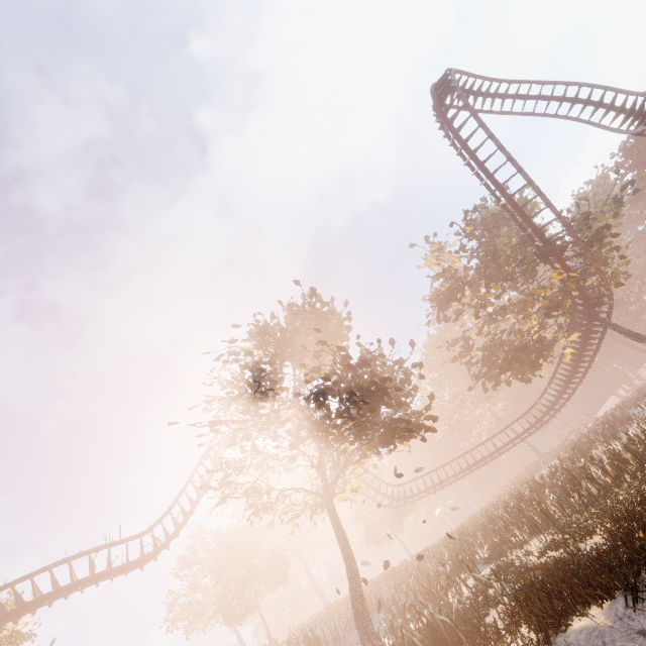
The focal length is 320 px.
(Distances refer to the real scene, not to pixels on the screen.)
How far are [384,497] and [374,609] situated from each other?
12.7m

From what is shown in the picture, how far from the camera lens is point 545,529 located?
13398 mm

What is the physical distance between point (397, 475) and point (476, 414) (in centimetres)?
5828

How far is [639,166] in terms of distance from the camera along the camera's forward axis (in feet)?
177

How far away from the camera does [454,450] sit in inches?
3135

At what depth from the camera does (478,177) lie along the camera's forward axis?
21172mm

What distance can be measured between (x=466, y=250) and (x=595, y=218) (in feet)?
25.3

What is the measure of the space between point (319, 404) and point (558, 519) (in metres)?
11.6

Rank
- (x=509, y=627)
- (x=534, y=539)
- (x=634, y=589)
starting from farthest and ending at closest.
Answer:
(x=534, y=539), (x=509, y=627), (x=634, y=589)

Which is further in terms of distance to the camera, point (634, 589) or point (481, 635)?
point (481, 635)

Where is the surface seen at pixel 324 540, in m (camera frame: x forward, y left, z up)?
(58.12, -0.27, -39.14)

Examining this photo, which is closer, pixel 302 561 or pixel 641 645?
pixel 641 645

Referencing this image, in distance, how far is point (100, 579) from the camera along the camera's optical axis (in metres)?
19.5

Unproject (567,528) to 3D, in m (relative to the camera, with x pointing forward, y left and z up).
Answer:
(11.63, -8.82, -7.40)

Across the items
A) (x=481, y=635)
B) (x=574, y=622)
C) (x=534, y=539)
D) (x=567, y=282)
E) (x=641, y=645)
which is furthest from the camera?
(x=567, y=282)

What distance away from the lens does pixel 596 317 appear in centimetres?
2314

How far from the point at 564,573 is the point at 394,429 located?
7596 millimetres

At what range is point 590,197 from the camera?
76438 millimetres

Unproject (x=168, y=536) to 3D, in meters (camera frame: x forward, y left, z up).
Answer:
(21.27, 10.20, -14.06)

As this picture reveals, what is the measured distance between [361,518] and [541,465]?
93.8 ft

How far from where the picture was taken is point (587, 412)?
59.7 metres

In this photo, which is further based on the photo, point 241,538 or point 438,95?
point 241,538

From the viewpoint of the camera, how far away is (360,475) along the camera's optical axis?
18.3 metres
